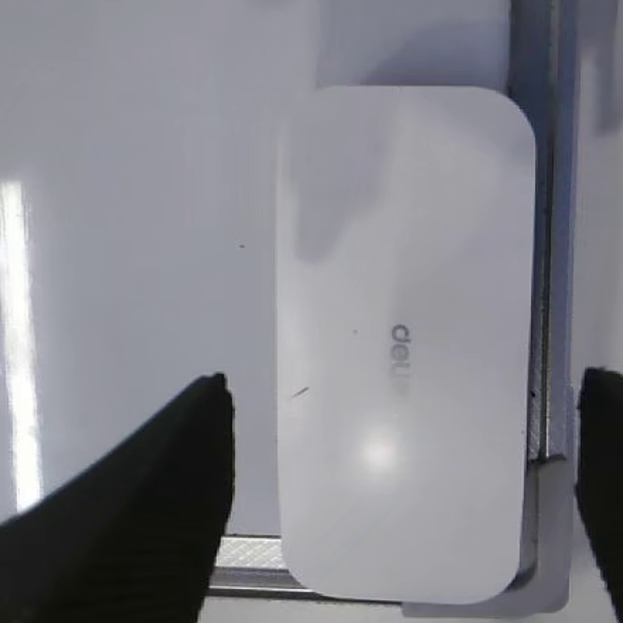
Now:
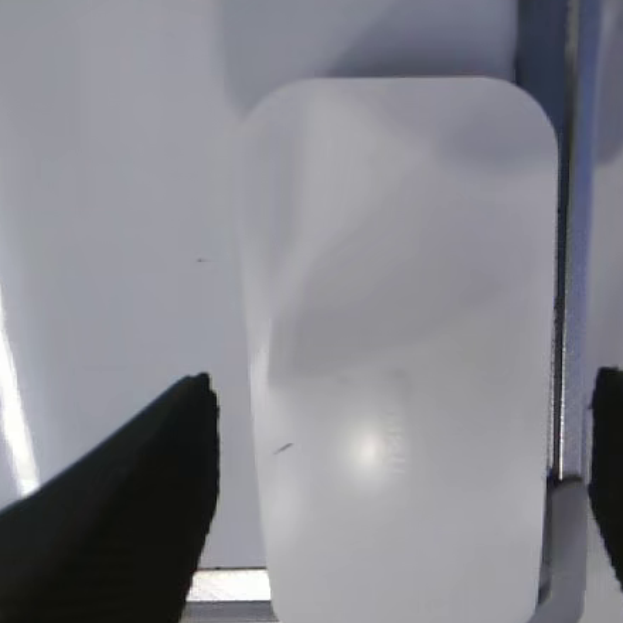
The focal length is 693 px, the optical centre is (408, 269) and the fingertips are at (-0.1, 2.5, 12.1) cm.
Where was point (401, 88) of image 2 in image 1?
[410, 94]
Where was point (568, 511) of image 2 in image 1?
[554, 489]
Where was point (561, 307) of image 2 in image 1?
[546, 300]
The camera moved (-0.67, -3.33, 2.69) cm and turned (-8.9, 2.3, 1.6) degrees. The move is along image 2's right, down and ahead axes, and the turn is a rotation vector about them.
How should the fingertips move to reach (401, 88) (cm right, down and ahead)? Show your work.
In image 1: (410, 94)
Lens distortion: small
Without the rotation = (410, 94) rotated by (8.9, -2.3, -1.6) degrees = (375, -26)
Disparity in y = -26 - 88 = -114 px
Pixels from centre = -26 - 269 = -295 px
Depth = (focal length × move down - pixels from centre × move ahead) / disparity = (693 × (-3.33) - (-295) × 2.69) / (-114) = (-2307.69 - (-793.55)) / (-114) = -1514.14 / (-114) = 13.3 cm
Right of the camera = (x - centre x) × depth / focal length = (401 - 408) × 13.3 / 693 = -0.1 cm
Down from the camera = (y - centre y) × depth / focal length = (88 - 269) × 13.3 / 693 = -3.5 cm
Offset = (right, down, depth) - fingertips = (-0.1, -3.5, 13.3) - (-0.1, 2.5, 12.1) = (0.0, -6.0, 1.2) cm
Between the fingers? no
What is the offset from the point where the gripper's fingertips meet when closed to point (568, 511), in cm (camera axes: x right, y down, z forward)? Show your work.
In image 1: (554, 489)
Lens distortion: small
Without the rotation = (554, 489) rotated by (8.9, -2.3, -1.6) degrees = (525, 370)
Disparity in y = 370 - 511 = -141 px
Pixels from centre = 370 - 269 = 101 px
Depth = (focal length × move down - pixels from centre × move ahead) / disparity = (693 × (-3.33) - 101 × 2.69) / (-141) = (-2307.69 - 271.69) / (-141) = -2579.38 / (-141) = 18.3 cm
Right of the camera = (x - centre x) × depth / focal length = (568 - 408) × 18.3 / 693 = 4.2 cm
Down from the camera = (y - centre y) × depth / focal length = (511 - 269) × 18.3 / 693 = 6.4 cm
Offset = (right, down, depth) - fingertips = (4.2, 6.4, 18.3) - (-0.1, 2.5, 12.1) = (4.3, 3.9, 6.2) cm
Between the fingers? no
